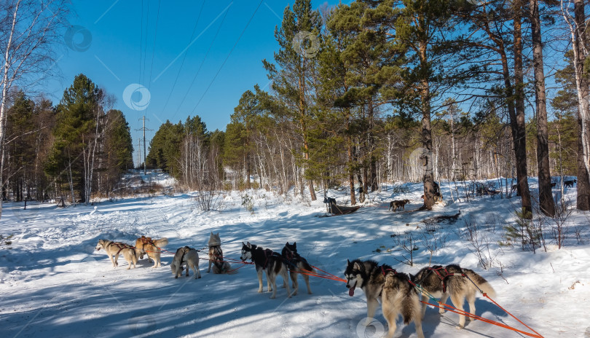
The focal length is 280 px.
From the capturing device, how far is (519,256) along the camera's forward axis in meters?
6.11

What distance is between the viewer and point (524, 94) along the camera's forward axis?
29.3 feet

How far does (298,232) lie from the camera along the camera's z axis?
11977 millimetres

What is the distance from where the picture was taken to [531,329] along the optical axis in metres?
3.57

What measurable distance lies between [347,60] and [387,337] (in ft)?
48.3

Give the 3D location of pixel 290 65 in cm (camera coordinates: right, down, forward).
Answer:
(-36, -791, 2128)

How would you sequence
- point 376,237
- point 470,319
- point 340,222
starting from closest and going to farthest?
point 470,319 → point 376,237 → point 340,222

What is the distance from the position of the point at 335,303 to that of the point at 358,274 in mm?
1267

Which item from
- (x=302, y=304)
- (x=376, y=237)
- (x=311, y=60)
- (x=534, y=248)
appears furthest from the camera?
(x=311, y=60)

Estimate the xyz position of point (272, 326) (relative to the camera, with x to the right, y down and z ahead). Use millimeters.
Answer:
(-338, 2325, 4086)

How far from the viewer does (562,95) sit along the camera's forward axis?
12250 mm

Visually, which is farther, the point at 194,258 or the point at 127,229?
the point at 127,229

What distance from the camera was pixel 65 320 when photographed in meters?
4.14

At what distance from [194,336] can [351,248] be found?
247 inches

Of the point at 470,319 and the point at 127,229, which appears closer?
the point at 470,319

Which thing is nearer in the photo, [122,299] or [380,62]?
[122,299]

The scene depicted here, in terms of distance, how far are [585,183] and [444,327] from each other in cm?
1051

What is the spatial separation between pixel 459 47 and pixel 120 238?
49.0 ft

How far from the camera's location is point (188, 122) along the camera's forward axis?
54125mm

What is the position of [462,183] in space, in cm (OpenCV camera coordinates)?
(1366, 116, 2266)

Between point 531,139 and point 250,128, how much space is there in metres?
34.3

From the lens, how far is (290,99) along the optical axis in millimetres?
21312

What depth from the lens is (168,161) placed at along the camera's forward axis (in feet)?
200
